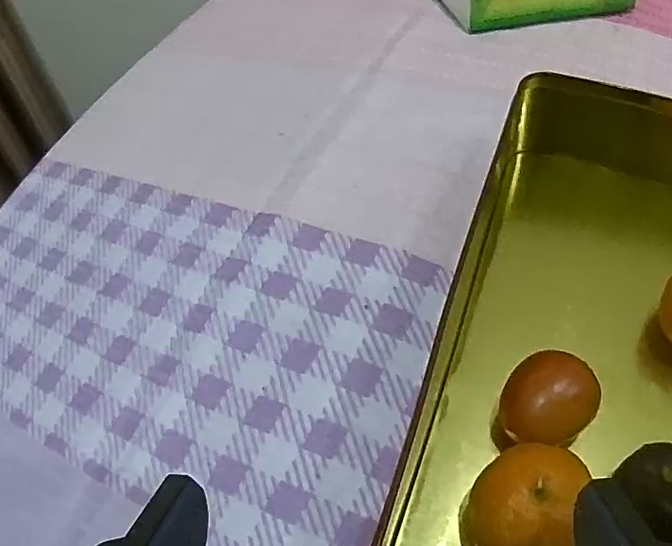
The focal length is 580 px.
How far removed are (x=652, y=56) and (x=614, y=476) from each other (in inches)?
11.04

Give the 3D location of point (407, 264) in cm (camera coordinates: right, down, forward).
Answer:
(2.9, -0.3, 23.7)

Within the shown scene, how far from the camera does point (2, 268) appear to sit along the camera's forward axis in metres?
0.278

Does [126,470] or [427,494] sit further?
[126,470]

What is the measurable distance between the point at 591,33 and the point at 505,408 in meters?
0.279

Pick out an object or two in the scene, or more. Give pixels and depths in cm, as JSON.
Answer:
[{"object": "dark brown fruit", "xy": [669, 495], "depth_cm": 14.2}, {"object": "gold metal tray", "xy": [584, 245], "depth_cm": 23.0}, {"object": "red tomato", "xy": [548, 396], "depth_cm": 16.7}]

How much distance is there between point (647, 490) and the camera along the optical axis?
0.145 meters

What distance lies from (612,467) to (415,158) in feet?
0.546

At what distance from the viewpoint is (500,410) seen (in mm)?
178

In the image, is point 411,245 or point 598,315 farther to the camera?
point 411,245

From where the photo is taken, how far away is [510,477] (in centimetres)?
15.0

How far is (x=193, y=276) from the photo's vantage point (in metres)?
0.252

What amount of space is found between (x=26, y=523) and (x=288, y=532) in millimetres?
109

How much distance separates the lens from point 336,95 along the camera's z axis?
0.315 m

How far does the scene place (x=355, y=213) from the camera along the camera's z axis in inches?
10.16

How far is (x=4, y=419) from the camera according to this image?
0.223 metres

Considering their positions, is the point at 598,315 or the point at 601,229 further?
the point at 601,229

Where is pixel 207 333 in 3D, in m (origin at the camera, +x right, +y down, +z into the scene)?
(-0.052, 0.024, 0.232)
